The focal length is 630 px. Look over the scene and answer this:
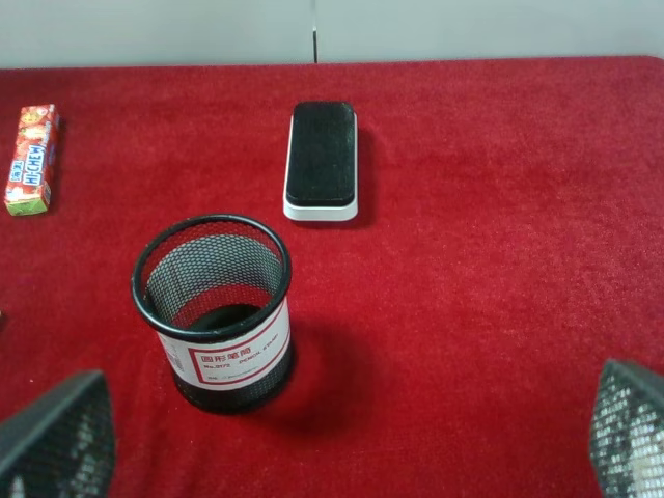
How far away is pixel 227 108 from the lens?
1.986 feet

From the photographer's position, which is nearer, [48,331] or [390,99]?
[48,331]

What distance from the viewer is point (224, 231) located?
392 millimetres

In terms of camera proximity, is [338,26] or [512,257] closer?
[512,257]

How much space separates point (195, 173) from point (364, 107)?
174 mm

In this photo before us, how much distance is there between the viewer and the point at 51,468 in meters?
0.102

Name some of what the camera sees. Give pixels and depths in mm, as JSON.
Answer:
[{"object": "cup", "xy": [214, 312], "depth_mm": 444}]

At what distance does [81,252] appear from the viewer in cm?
49.2

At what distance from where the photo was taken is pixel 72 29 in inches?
24.84

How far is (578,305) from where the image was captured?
0.456 meters

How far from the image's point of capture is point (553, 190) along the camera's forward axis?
0.531 m

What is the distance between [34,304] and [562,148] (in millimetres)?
450

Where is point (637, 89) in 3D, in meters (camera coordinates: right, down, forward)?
(0.294, -0.155, 0.620)

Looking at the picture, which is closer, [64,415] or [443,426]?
[64,415]

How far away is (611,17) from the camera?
63.3 cm

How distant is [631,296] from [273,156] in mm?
310

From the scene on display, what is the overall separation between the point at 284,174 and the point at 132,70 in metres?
0.222

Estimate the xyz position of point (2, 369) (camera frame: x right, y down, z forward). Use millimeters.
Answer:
(-222, 81, 427)
